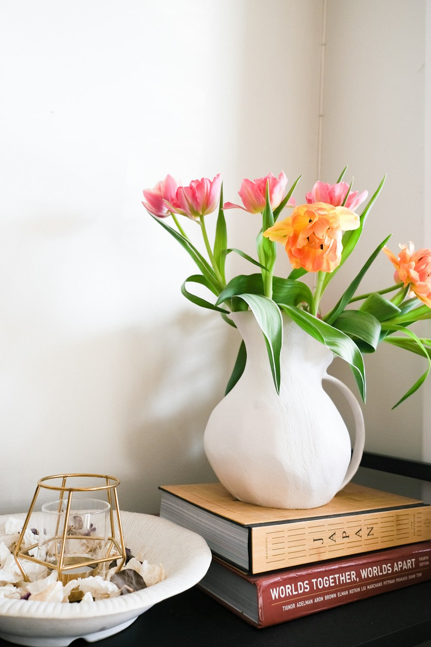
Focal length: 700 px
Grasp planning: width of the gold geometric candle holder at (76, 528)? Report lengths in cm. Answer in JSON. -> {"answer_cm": 12.4}
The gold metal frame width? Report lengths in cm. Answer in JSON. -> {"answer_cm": 10.7}
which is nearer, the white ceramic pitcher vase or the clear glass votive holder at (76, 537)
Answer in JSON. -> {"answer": "clear glass votive holder"}
